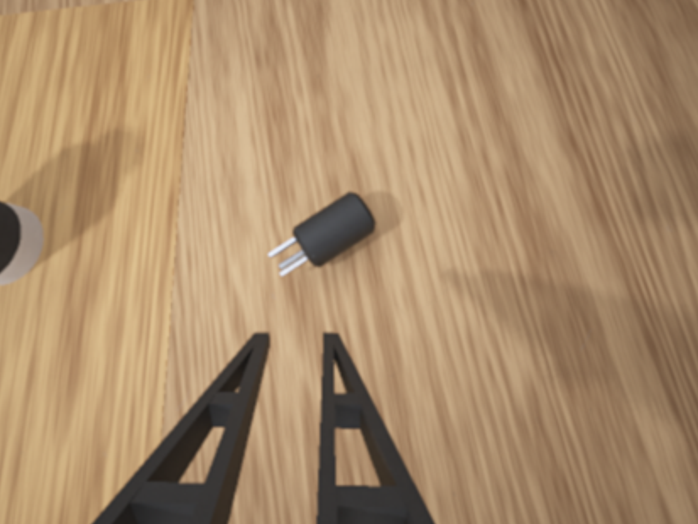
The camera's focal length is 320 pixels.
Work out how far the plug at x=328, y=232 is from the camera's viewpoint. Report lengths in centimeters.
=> Looks like 16.7 centimeters.
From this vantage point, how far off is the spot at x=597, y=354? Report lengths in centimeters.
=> 19.1 centimeters or so.
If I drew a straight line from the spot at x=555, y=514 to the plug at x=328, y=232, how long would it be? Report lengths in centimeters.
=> approx 18.4 centimeters
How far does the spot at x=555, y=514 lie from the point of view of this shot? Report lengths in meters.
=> Looks like 0.182 meters.
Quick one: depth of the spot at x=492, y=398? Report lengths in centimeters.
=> It's roughly 18.8 centimeters from the lens.
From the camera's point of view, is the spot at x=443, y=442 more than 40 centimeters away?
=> No
